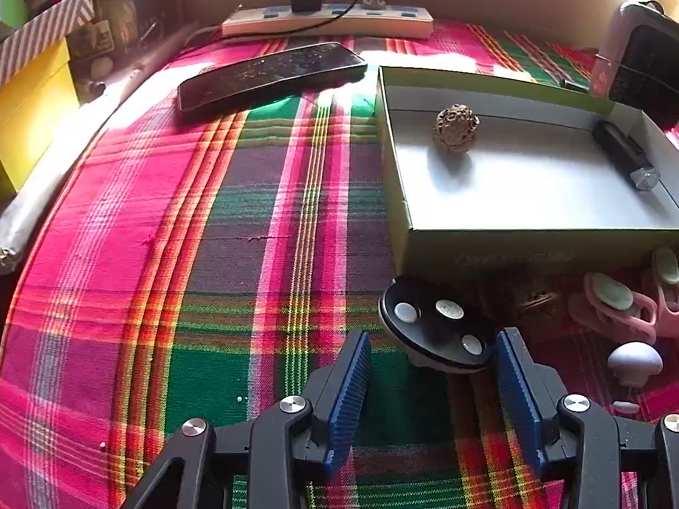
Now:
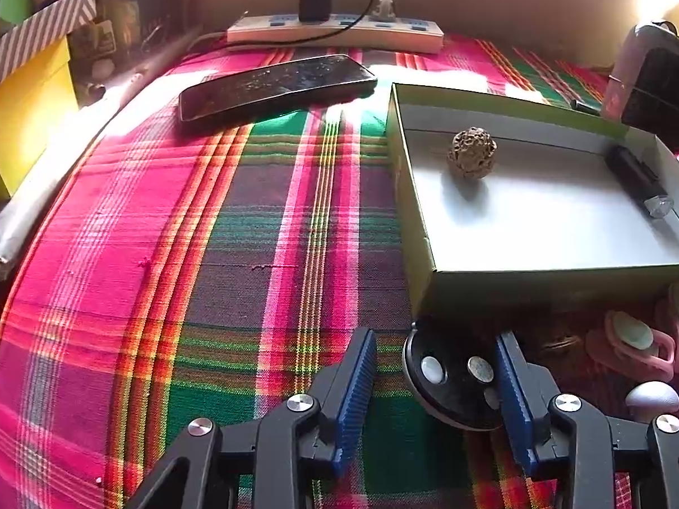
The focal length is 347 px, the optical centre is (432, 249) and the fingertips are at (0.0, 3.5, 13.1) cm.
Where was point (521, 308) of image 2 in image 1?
[500, 267]
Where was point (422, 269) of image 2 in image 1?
[401, 229]
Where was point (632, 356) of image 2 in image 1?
[613, 317]
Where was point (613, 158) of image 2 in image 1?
[599, 133]
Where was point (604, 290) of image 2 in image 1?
[583, 250]
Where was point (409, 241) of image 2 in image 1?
[392, 207]
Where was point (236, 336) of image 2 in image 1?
[233, 301]
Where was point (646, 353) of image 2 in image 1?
[627, 314]
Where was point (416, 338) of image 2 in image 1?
[392, 287]
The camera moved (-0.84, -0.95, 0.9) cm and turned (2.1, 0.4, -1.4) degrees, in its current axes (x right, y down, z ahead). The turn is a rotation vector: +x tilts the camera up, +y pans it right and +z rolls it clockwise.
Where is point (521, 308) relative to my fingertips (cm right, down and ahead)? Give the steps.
In image 1: (500, 267)
Lens distortion: small
With the camera's turn undone = (500, 267) rotated by (-2.1, -0.4, 1.4) degrees = (497, 281)
Shift in y = 281 - 308 = -27 px
Pixels from centre = 281 - 249 = 32 px
Depth = (focal length * move down - pixels from centre * move ahead) / shift = (347 * (-0.95) - 32 * 0.9) / (-27) = (-329.65 - 28.8) / (-27) = -358.45 / (-27) = 13.3 cm
Right of the camera = (x - centre x) * depth / focal length = (521 - 432) * 13.3 / 347 = 3.4 cm
Down from the camera = (y - centre y) * depth / focal length = (308 - 249) * 13.3 / 347 = 2.3 cm
Offset = (right, down, depth) - fingertips = (3.4, 2.3, 13.3) - (0.0, 3.5, 13.1) = (3.4, -1.2, 0.2) cm
If I closed now, would that point be between the fingertips? maybe
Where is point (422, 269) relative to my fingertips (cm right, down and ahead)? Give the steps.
In image 1: (401, 229)
Lens distortion: small
With the camera's turn undone = (401, 229) rotated by (-2.1, -0.4, 1.4) degrees = (399, 241)
Shift in y = 241 - 269 = -28 px
Pixels from centre = 241 - 249 = -8 px
Depth = (focal length * move down - pixels from centre * move ahead) / shift = (347 * (-0.95) - (-8) * 0.9) / (-28) = (-329.65 - (-7.2)) / (-28) = -322.45 / (-28) = 11.5 cm
Right of the camera = (x - centre x) * depth / focal length = (422 - 432) * 11.5 / 347 = -0.3 cm
Down from the camera = (y - centre y) * depth / focal length = (269 - 249) * 11.5 / 347 = 0.7 cm
Offset = (right, down, depth) - fingertips = (-0.3, 0.7, 11.5) - (0.0, 3.5, 13.1) = (-0.3, -2.8, -1.6) cm
If I closed now, would that point be between the fingertips? no
